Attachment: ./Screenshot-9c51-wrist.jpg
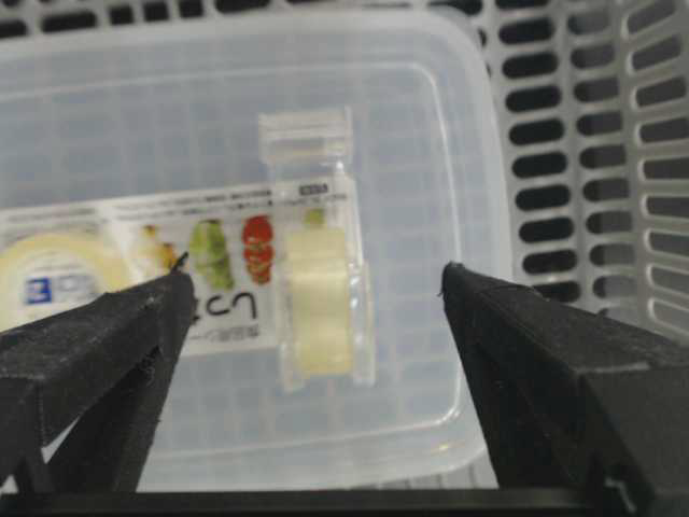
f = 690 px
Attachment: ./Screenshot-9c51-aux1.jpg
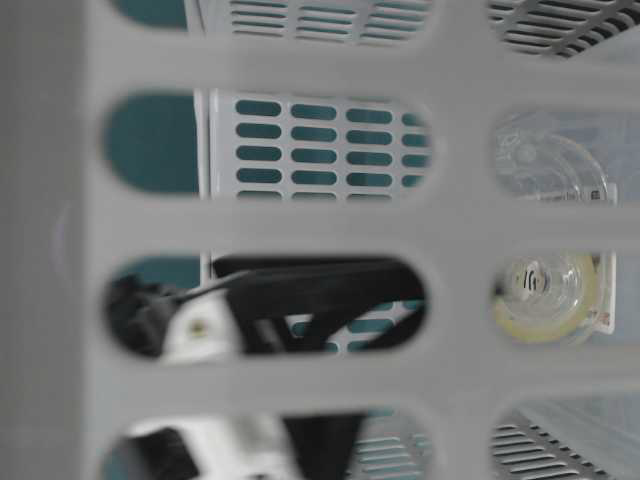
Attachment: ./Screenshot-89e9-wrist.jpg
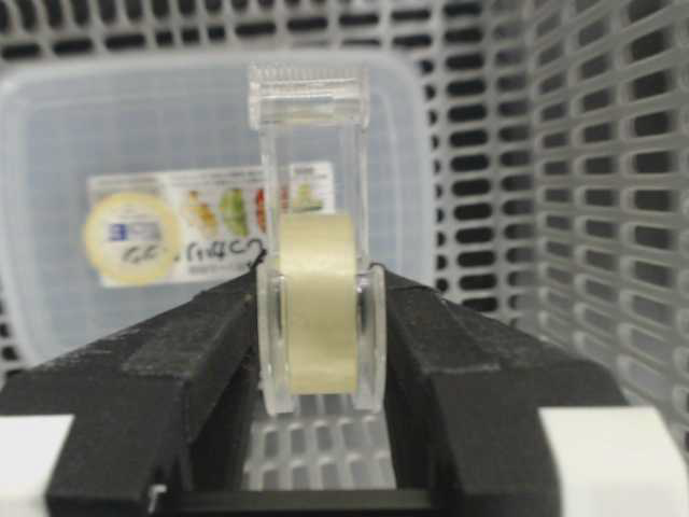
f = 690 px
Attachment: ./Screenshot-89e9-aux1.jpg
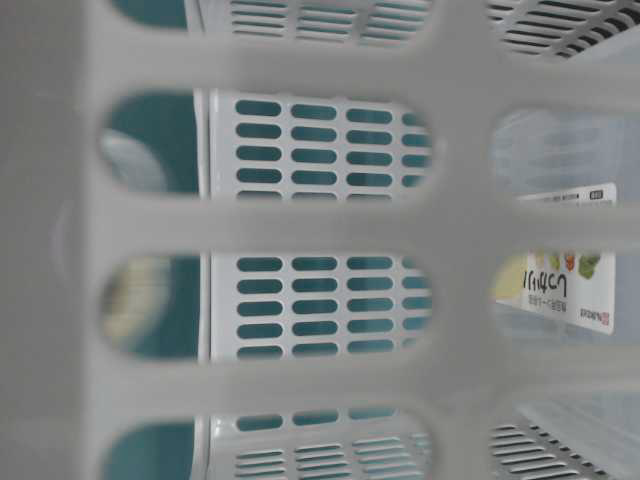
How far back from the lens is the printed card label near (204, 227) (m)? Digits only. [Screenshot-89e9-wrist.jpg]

0.328

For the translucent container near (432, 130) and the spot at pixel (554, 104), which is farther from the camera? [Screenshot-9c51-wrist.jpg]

spot at pixel (554, 104)

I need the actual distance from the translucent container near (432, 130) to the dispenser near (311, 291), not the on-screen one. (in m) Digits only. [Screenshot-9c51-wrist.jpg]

0.070

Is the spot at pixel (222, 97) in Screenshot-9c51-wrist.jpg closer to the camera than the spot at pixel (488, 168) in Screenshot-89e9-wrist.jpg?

yes

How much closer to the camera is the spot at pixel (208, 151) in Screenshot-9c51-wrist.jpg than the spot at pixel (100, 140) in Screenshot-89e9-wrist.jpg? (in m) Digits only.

0.101

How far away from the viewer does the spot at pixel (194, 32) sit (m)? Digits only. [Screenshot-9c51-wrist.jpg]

0.215

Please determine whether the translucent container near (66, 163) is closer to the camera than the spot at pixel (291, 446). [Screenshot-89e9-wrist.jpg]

yes

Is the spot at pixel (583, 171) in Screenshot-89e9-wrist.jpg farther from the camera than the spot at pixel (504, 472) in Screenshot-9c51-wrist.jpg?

yes

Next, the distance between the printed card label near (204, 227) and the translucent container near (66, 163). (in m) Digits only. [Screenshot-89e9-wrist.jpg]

0.070

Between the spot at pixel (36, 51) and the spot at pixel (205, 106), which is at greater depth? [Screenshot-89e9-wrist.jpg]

spot at pixel (36, 51)

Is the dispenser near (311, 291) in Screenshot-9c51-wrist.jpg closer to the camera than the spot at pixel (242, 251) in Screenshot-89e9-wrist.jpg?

yes

